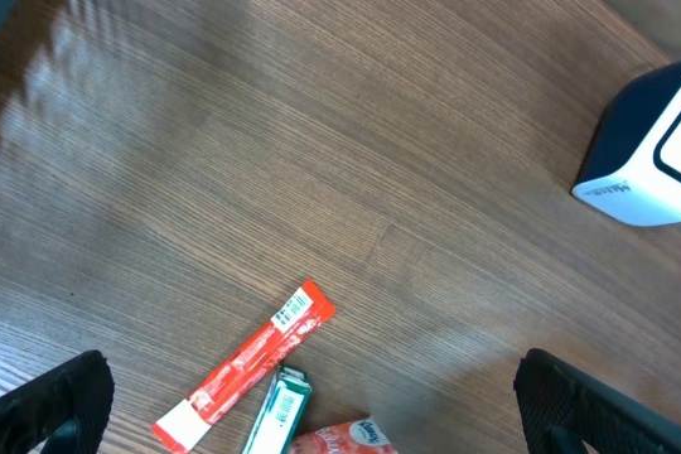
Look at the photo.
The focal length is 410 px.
1. How far in the gripper's pointing direction does the barcode at (285,405) lie beyond the fingertips (centimetres)? Number only.
12.8
2. Figure out whether the barcode at (285,405) lies left or right of the hand.
left
3. Gripper frame: the barcode at (285,405)'s up/down offset from the tool axis (centimetres)?
down 16.1
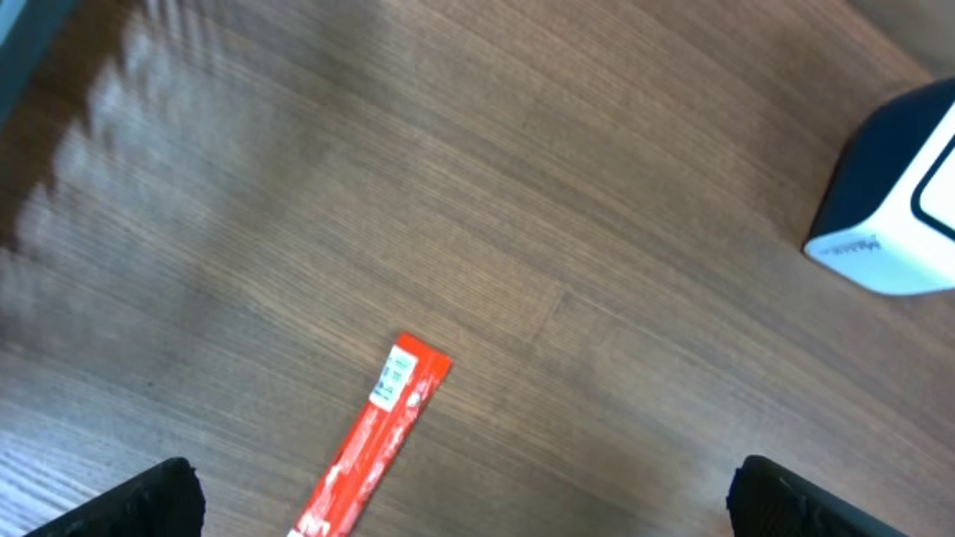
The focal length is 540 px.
4. How far in the gripper's pointing direction does the orange-red tissue pack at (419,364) lie beyond the fingertips (centimetres)? Number only.
19.4
5. Figure out whether the orange-red tissue pack lies left or right of the hand.
left
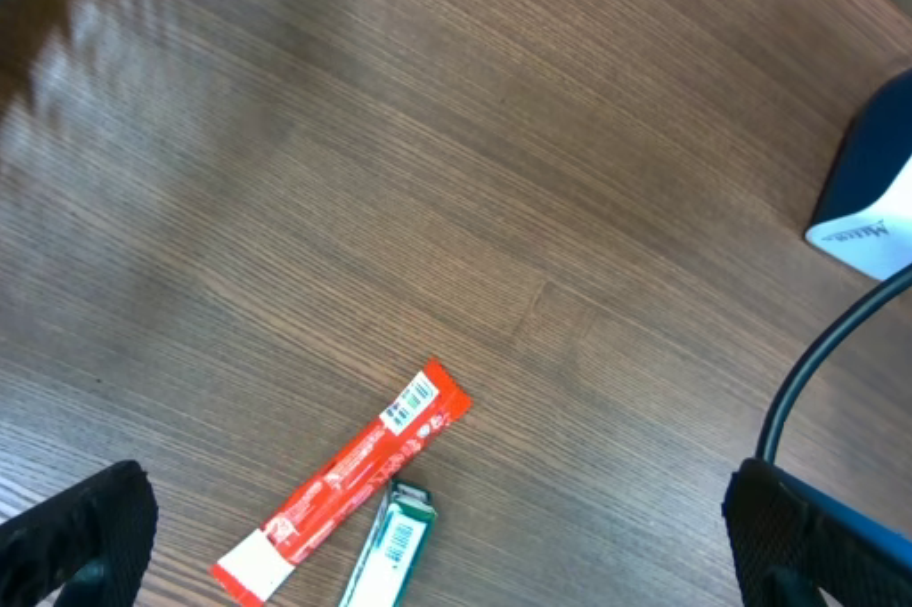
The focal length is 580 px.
6. How far in the gripper's pointing direction does the green packet lie beyond the fingertips (centimetres)? Number only.
13.2
7. Figure out whether the green packet lies left or right of the hand.
left
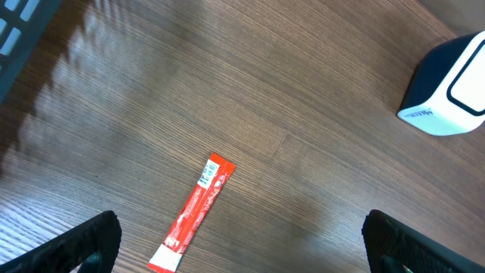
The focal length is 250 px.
8. How far in the gripper's pointing direction does the orange-red tissue pack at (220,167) lie beyond the fingertips (centimetres)? Number only.
19.4
9. Figure out whether the orange-red tissue pack lies left or right of the hand.
left
